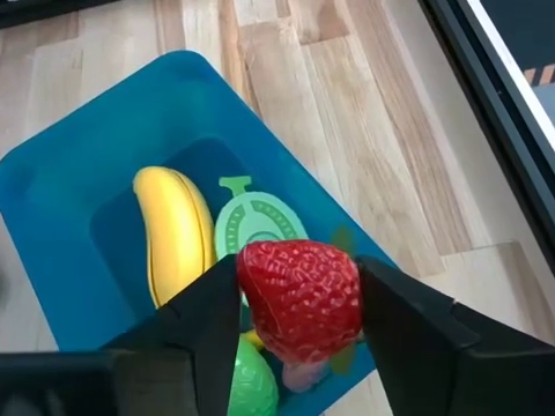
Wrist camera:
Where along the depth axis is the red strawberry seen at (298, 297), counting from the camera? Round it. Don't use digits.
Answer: Nine centimetres
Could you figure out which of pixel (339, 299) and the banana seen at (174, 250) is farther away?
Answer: The banana seen at (174, 250)
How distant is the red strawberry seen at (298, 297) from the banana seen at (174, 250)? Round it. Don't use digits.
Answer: Twelve centimetres
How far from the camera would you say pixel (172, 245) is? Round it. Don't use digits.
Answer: Twenty centimetres
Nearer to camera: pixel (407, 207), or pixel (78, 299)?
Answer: Pixel (78, 299)
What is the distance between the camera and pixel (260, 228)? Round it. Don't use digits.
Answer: Twenty centimetres
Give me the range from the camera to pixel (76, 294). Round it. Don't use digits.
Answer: Eighteen centimetres
